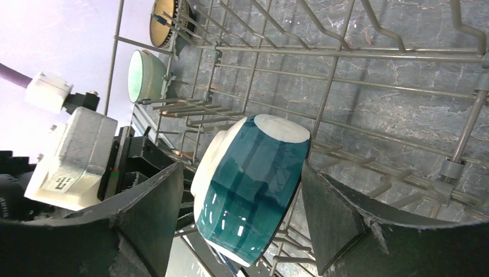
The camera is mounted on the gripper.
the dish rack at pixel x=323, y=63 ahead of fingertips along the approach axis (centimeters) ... 16.2
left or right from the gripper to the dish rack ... right
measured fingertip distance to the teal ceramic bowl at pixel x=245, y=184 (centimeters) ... 1.3
